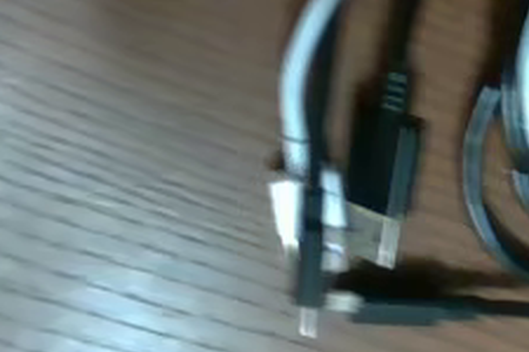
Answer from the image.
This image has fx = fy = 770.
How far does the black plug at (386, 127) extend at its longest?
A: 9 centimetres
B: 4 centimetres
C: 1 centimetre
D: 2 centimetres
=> B
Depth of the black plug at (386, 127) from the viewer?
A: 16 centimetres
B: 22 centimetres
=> A
